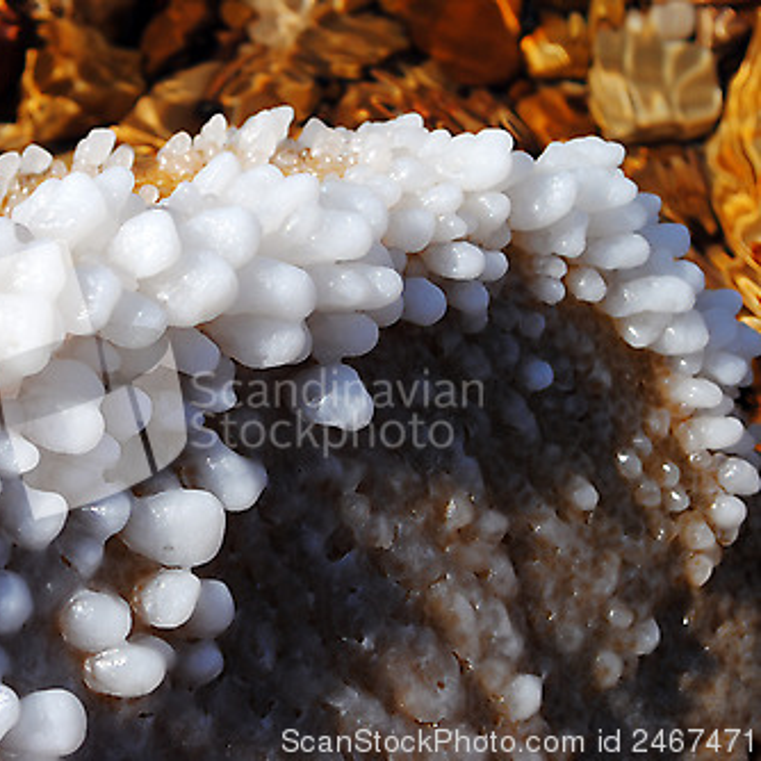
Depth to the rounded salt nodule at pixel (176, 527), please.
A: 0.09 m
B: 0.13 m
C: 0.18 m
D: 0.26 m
D: 0.26 m
